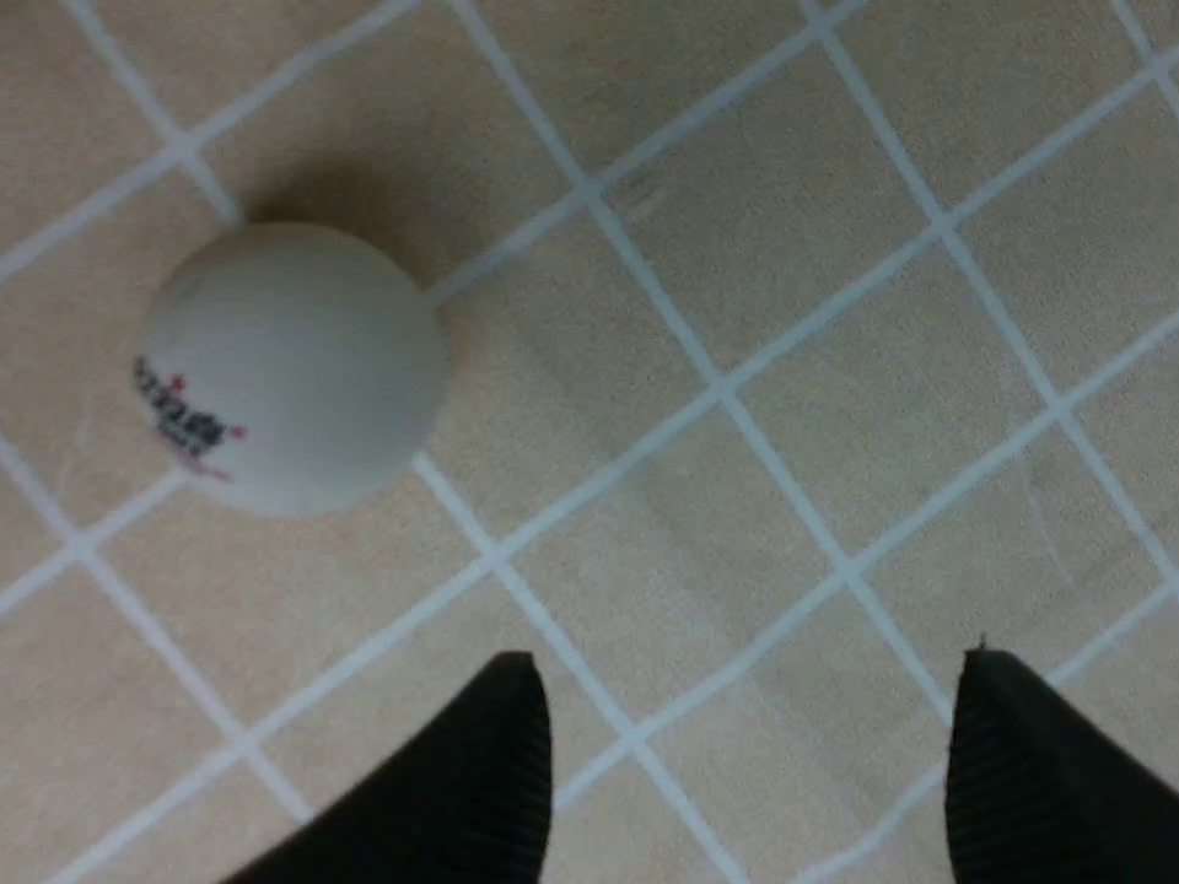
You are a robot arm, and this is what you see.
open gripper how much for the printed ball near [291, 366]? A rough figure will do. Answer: Probably around 0.04 m.
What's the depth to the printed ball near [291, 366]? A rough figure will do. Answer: 0.14 m.
